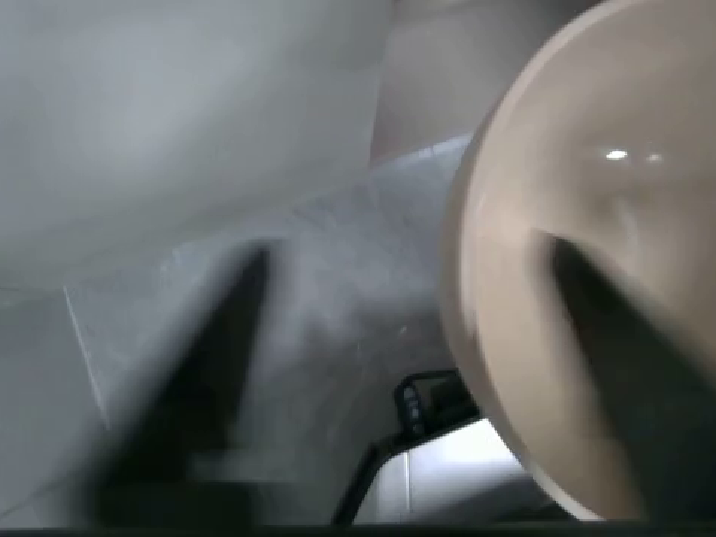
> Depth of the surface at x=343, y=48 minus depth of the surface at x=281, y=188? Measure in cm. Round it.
-23
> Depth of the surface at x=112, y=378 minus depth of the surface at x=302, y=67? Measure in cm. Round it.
39
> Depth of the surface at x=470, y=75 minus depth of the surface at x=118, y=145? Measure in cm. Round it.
32
